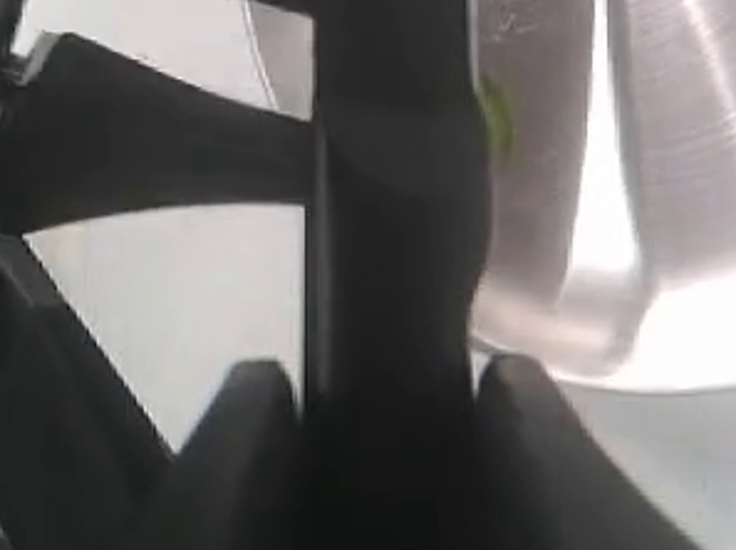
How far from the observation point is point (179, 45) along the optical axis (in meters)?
0.426

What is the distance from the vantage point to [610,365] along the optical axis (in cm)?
29.6

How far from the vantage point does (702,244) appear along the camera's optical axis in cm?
27.6

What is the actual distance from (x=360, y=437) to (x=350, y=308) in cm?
1.2

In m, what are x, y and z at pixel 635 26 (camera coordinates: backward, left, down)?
(-0.282, -0.063, -0.058)

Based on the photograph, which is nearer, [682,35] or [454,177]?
[454,177]

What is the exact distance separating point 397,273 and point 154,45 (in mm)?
341

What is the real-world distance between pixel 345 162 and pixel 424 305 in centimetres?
1.5

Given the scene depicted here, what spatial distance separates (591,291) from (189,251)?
17.9 centimetres

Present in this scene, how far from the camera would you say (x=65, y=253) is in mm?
501

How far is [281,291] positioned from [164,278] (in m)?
0.070

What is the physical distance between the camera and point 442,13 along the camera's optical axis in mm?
118

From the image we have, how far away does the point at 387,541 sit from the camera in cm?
11.5

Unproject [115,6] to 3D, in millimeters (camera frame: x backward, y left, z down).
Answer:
(-454, 96, -102)

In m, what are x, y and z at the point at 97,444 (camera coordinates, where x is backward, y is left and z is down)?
(-0.500, 0.108, 0.067)

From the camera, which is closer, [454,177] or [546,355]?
[454,177]

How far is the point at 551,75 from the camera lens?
0.991 feet

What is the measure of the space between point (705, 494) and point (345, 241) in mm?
195

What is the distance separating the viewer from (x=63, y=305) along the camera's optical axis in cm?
50.2

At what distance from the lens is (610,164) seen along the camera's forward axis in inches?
11.48
